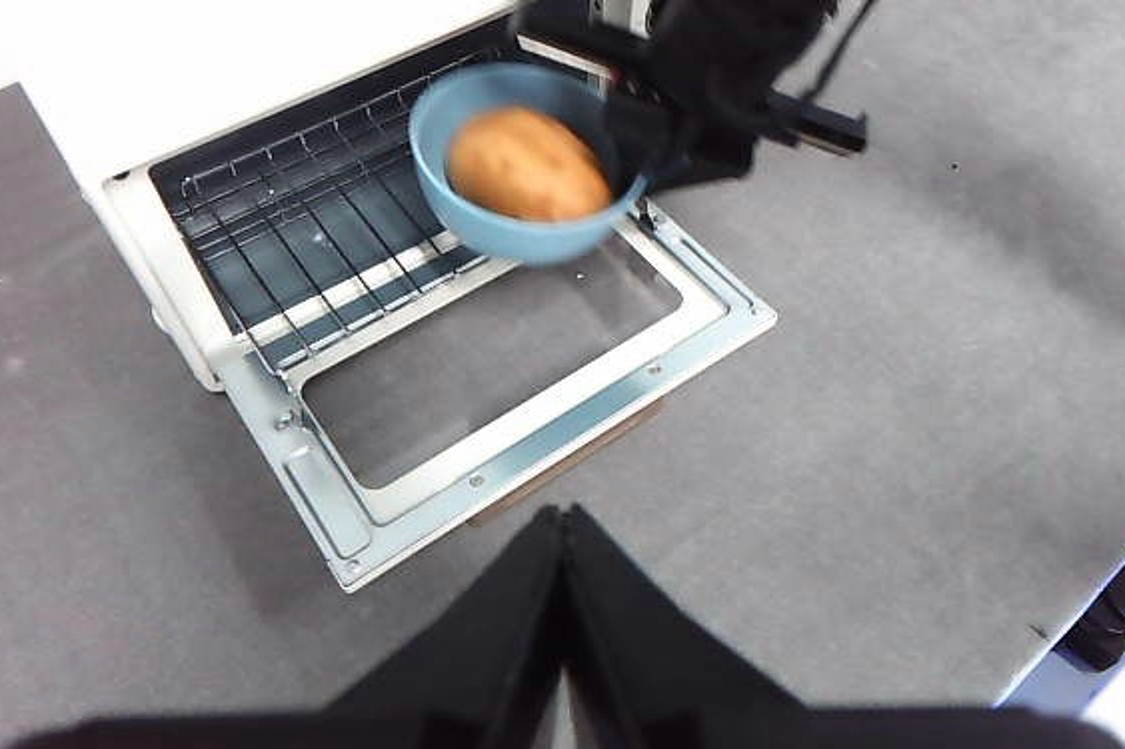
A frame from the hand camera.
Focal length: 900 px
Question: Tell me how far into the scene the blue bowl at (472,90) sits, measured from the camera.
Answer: The camera is 50.6 centimeters from the blue bowl at (472,90).

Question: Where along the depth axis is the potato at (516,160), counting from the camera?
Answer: Roughly 46.8 centimeters from the viewpoint.

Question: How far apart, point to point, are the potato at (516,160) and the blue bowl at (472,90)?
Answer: About 6.6 centimeters.

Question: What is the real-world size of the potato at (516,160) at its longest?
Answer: 9.0 centimeters.

